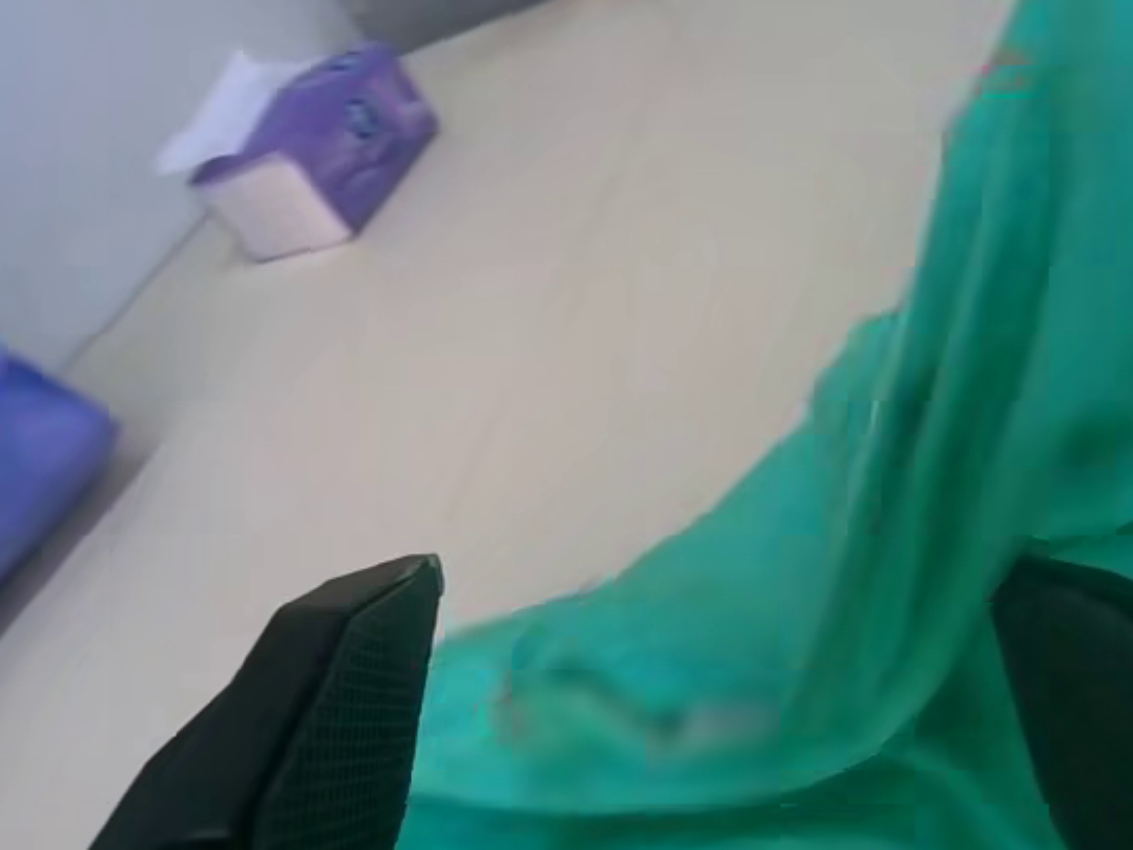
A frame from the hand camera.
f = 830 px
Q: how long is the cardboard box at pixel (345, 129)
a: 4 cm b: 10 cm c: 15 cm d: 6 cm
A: c
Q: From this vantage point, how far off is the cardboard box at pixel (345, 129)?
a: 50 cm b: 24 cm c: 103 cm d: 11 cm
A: a
